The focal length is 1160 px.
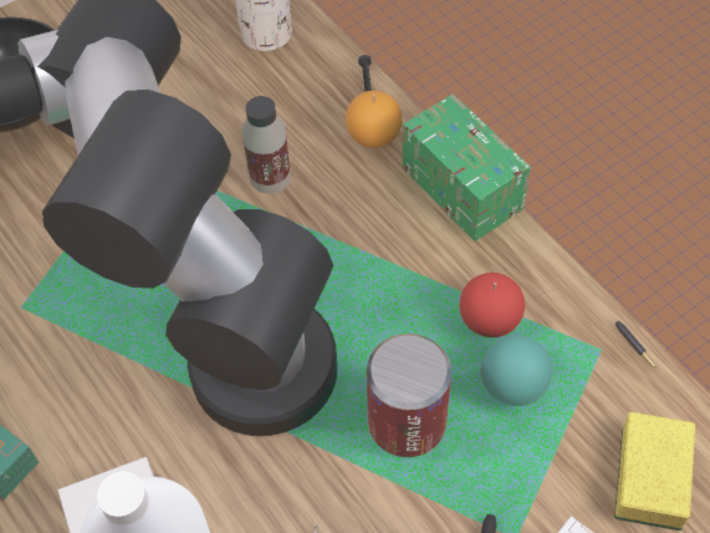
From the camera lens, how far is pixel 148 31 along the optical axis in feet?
3.634

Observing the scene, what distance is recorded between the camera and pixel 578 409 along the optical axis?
110.3cm

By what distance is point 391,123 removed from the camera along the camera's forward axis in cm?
124.0

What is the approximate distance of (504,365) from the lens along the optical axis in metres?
1.060

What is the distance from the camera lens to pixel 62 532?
41.32 inches

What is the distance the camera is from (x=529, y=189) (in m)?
2.250

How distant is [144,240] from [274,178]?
36.8 cm

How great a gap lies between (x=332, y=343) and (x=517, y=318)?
0.179m

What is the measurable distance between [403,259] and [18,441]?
0.417m

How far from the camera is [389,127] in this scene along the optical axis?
124.0 cm

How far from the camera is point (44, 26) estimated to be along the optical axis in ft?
4.339

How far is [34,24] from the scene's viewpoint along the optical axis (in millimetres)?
1327

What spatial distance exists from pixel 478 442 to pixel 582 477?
0.100 metres

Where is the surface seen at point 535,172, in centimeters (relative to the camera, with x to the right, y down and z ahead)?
(35.2, -18.3, 227.3)

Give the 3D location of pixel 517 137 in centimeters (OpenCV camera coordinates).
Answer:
(32.5, -25.6, 232.0)

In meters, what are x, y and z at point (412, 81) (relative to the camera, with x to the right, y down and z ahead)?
(0.118, -0.381, 2.406)

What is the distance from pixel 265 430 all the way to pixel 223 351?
127 millimetres
